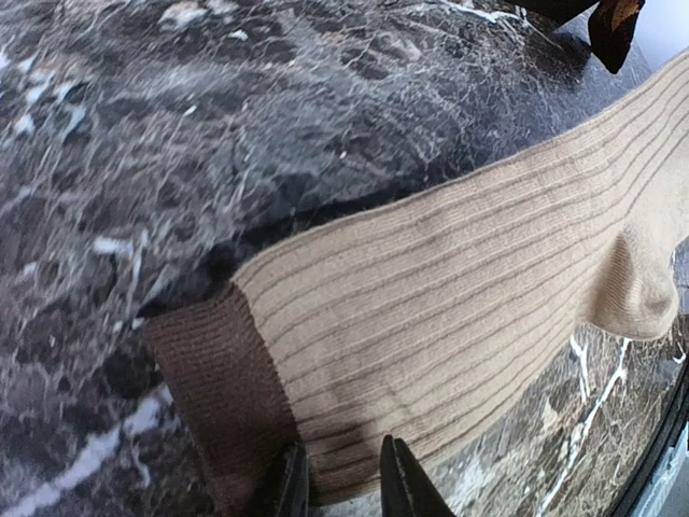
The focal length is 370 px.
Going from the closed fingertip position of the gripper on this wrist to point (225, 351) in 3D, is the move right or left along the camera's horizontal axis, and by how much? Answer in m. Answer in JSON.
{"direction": "left", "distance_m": 0.030}

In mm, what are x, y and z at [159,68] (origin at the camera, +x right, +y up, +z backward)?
(-55, 59, -96)

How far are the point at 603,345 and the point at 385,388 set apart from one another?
0.502 feet

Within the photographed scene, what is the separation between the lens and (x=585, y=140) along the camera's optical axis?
0.137m

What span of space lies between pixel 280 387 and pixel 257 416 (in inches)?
0.40

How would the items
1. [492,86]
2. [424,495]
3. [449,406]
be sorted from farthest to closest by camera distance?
[492,86], [449,406], [424,495]

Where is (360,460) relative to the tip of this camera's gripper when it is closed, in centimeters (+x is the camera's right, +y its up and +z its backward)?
(0.5, -0.8, -0.9)

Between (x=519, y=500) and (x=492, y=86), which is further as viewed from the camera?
(x=492, y=86)

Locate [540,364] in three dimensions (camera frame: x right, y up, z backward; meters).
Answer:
(0.088, -0.045, -0.137)

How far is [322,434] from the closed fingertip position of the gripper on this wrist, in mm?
9

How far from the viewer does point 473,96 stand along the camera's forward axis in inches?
5.85

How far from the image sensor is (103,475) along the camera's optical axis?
0.244 feet

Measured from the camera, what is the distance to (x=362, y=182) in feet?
0.387

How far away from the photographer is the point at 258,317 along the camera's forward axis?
0.312 feet

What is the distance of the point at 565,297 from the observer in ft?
0.445

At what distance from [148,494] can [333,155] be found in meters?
0.116

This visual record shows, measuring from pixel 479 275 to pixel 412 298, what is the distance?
0.028m

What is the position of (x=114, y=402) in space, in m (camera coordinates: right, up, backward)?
(-0.057, -0.037, -0.080)

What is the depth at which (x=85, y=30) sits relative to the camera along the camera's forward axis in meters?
0.086

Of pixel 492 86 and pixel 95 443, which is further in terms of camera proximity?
pixel 492 86

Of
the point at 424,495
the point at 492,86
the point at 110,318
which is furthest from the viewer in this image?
the point at 492,86

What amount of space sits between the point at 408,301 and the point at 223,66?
94 millimetres

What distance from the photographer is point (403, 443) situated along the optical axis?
0.082 m

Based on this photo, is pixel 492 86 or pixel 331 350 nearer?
pixel 331 350

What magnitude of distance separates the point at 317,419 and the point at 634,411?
0.787 feet

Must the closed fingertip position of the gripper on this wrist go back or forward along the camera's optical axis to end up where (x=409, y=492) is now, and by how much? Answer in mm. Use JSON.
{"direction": "back", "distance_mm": 29}

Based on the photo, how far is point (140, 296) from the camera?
87 mm
